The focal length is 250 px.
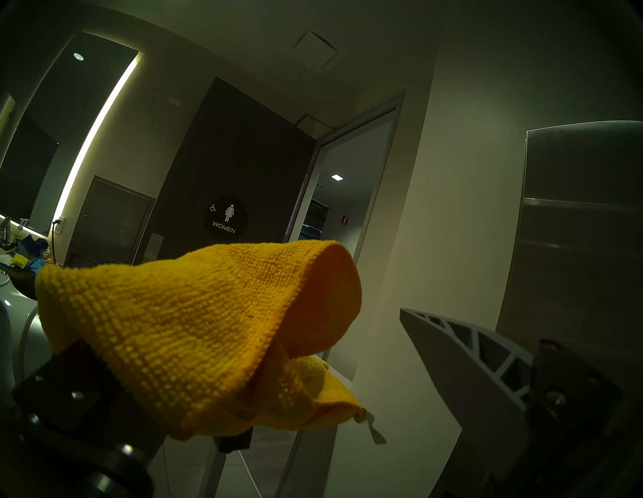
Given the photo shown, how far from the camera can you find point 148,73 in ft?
4.684

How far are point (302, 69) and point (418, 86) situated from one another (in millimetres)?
906

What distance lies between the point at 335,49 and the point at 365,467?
6.510 feet

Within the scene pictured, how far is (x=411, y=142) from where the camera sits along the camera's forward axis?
1.093 m

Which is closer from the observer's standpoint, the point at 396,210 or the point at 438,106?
the point at 438,106

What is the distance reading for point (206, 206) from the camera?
5.116 feet

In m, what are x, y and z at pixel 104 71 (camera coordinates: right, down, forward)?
(-1.459, -1.206, 1.259)

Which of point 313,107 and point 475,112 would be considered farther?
point 313,107

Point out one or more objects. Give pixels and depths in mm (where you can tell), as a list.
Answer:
- WOMEN sign (225, 217): 1635 mm
- open doorway (347, 208): 4061 mm
- cloth (195, 330)

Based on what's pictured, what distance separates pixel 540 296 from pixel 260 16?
192.4 centimetres

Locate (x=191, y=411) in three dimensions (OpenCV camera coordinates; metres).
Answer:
(-0.027, 0.035, 0.046)

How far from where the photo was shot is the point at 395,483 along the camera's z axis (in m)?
0.389

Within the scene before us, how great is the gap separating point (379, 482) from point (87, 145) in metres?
2.151

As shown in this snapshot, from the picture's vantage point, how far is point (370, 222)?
1151 millimetres

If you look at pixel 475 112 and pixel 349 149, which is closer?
pixel 475 112

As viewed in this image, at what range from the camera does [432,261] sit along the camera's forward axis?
514 mm

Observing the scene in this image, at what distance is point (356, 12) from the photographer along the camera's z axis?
112.5 cm

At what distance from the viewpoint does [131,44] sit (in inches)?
51.99
